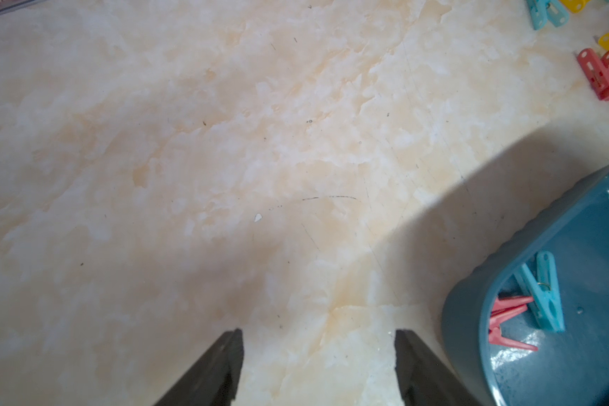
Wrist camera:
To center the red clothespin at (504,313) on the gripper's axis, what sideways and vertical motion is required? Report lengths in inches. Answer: Right by 5.5 in; down by 2.3 in
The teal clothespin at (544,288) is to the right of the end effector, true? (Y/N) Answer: Y
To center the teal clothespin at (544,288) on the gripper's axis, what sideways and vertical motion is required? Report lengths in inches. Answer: Right by 7.0 in; down by 1.9 in
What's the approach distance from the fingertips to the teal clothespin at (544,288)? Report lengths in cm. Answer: 7.6 cm
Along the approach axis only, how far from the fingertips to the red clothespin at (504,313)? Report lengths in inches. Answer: 2.4 in
